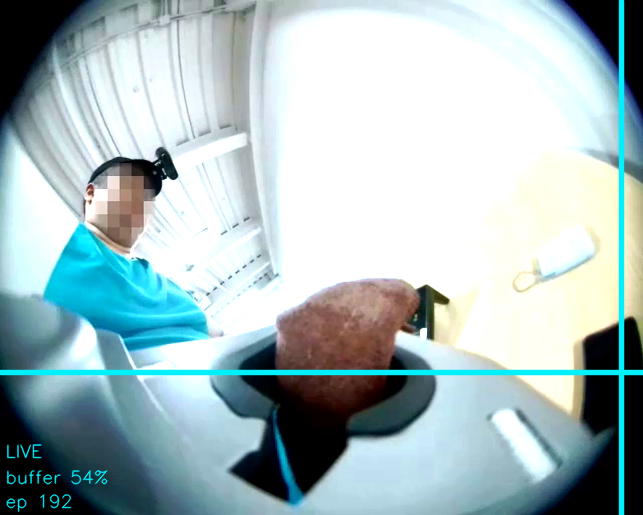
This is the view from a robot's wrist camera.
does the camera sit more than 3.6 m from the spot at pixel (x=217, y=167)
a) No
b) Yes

a)

